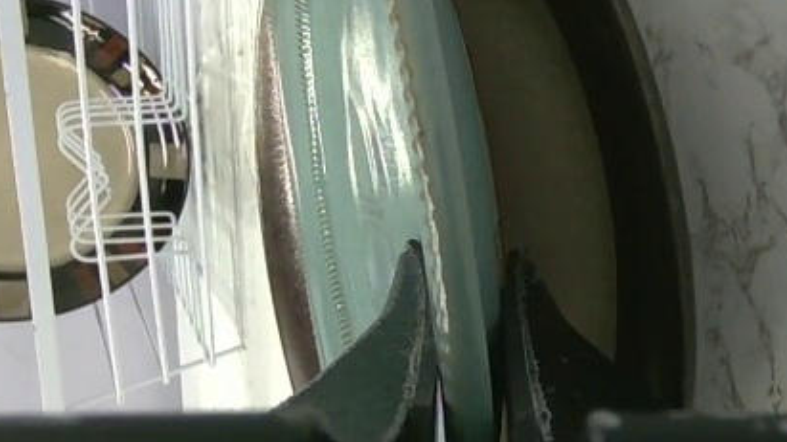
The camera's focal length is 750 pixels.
Seen from the wrist camera, the grey-teal plate at <351, 52> is offset from the fingertips by 0.037 m left.
In camera coordinates, the grey-teal plate at <351, 52> has a depth of 0.212 m.
